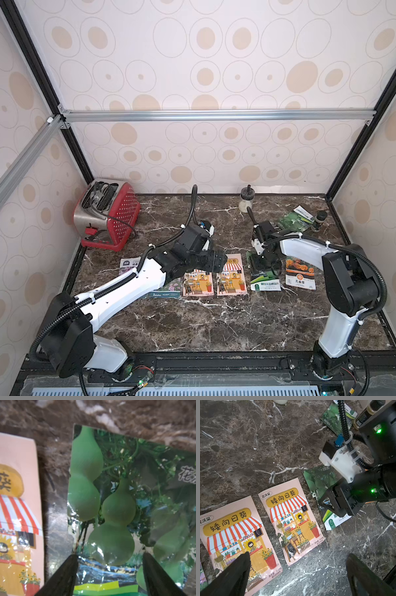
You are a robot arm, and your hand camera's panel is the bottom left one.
How far away from the viewer does the glossy green gourd-print seed packet at (122,501) sit? -> Around 8.1 centimeters.
How far from the camera would you say the surface at (179,410) is? -> Around 6.1 centimeters.
I'd like the distance from the camera to the surface at (38,415). -> Around 7.7 centimeters.
At what distance from the camera does the surface at (34,563) appear? -> Around 11.4 centimeters.
Tell me the distance from the viewpoint to the surface at (163,447). -> Around 6.8 centimeters.
Give the depth of the surface at (9,414) relative to the camera. -> Around 8.0 centimeters.
Estimate the true distance between the glossy green gourd-print seed packet at (122,501) and the surface at (163,447). -> Around 4.4 centimeters.
